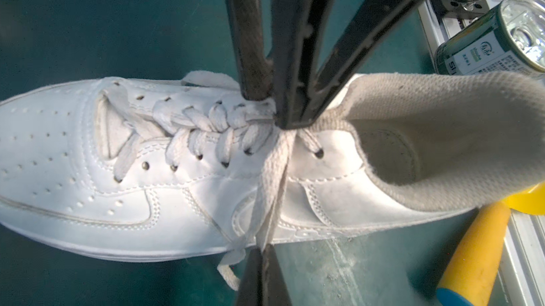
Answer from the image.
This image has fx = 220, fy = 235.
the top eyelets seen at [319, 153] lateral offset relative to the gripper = Right by 2 cm
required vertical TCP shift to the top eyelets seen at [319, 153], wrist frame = Up by 4 cm
